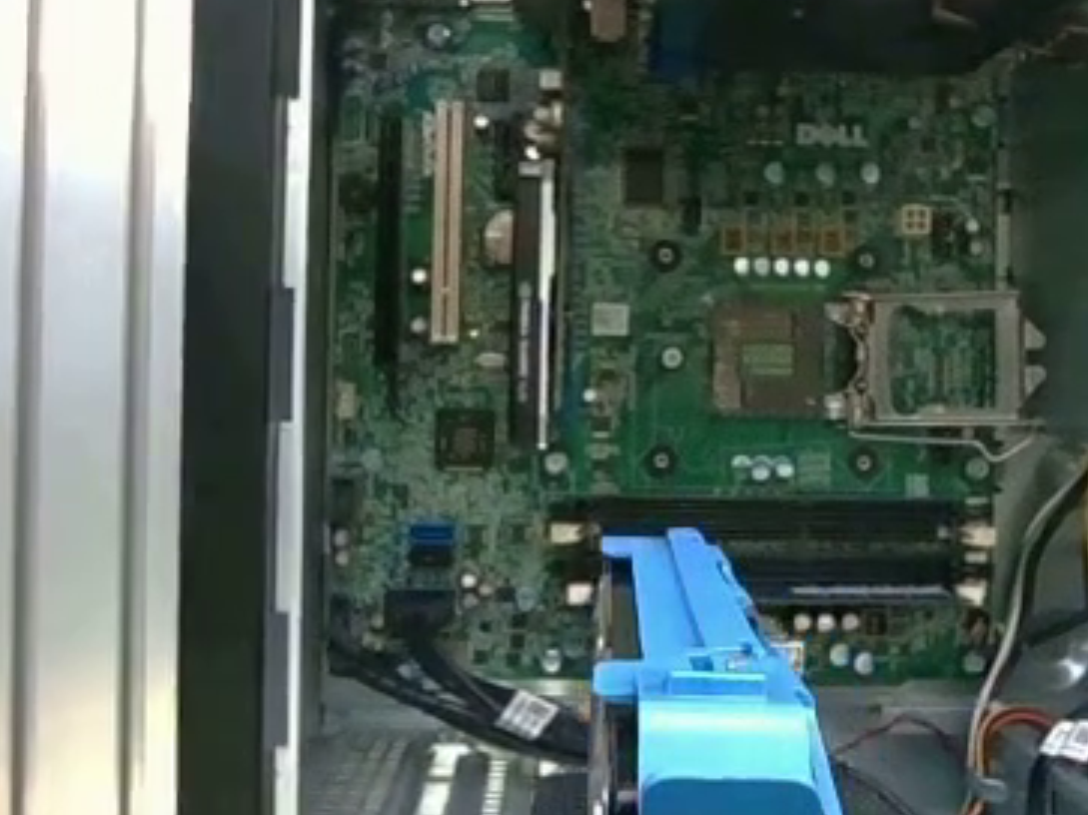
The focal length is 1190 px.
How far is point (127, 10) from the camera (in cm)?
44.6
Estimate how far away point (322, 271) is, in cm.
42.1
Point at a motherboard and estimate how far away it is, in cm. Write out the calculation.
Position in the image: (642, 301)
Edges: (334, 342), (1015, 349)
Apparent span = sqrt((1015 - 334)^2 + (349 - 342)^2) = 681 px
Actual span: about 24.3 cm
Distance = focal length * actual span / apparent span = 1190 * 24.3 / 681 = 42.5 cm
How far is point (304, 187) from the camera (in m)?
0.279
